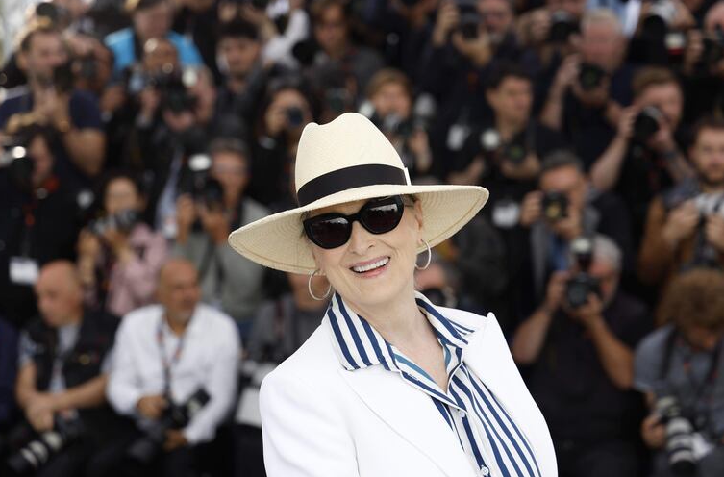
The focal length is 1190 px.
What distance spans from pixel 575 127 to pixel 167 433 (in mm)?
2796

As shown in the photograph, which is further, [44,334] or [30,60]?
[30,60]

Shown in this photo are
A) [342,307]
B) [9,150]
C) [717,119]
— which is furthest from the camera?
[9,150]

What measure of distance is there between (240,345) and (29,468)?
120 centimetres

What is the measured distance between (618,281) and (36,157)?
132 inches

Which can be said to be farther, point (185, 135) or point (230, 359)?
point (185, 135)

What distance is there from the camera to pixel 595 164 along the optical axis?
6.28m

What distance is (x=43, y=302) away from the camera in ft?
20.2

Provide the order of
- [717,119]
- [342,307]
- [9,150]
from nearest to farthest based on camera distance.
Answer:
1. [342,307]
2. [717,119]
3. [9,150]

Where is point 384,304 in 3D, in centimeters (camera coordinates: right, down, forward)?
(5, 13, 242)

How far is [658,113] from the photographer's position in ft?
19.4

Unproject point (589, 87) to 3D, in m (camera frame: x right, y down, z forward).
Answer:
(1.25, -0.83, 6.50)

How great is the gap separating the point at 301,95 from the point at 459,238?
1.61 meters

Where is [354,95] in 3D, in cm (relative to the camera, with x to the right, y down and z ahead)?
(-5, -86, 712)

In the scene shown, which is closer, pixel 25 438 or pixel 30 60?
pixel 25 438

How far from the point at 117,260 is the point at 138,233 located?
7.4 inches

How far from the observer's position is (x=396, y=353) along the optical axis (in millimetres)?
2395

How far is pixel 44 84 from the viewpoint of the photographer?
24.4 feet

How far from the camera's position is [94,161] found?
24.3 feet

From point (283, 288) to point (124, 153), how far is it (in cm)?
178

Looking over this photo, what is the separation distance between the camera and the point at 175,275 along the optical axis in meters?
5.91

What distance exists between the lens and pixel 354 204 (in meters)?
2.38

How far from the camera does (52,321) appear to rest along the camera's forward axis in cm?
618
